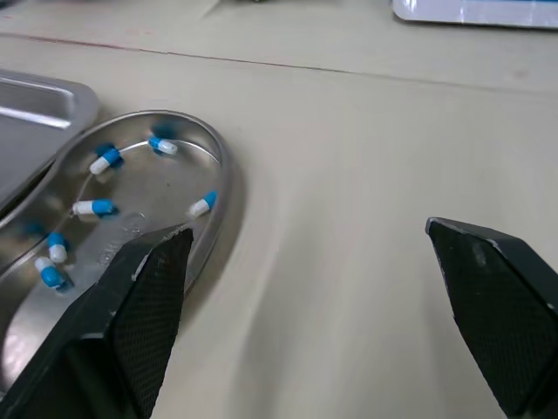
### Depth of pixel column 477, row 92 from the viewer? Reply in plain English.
239 mm, roughly.

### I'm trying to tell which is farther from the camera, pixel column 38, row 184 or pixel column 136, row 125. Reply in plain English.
Pixel column 136, row 125, I'd say.

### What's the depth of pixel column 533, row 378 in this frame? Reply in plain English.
Close to 61 mm.

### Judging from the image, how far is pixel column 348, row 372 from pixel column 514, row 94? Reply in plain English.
About 226 mm.

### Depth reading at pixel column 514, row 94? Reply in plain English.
It's about 235 mm away.

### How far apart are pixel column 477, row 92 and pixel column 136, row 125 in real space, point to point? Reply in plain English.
239 mm or so.

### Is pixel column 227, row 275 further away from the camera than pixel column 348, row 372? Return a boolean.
true

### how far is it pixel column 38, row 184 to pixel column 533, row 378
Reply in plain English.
They're about 229 mm apart.

